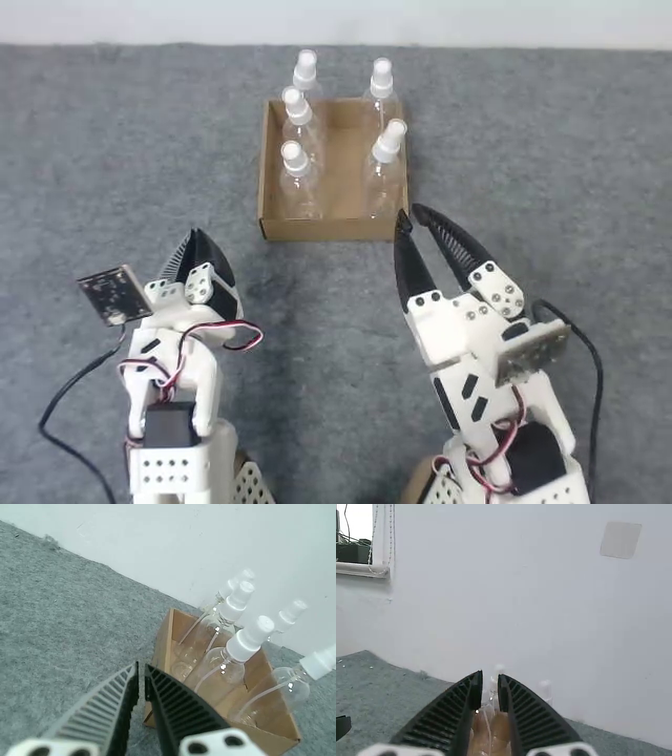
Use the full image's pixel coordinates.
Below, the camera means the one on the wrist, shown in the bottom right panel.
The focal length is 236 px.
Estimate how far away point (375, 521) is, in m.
0.767
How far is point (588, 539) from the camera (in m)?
0.528
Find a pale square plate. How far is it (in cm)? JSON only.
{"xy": [620, 540], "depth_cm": 50.7}
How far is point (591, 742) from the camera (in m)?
0.526
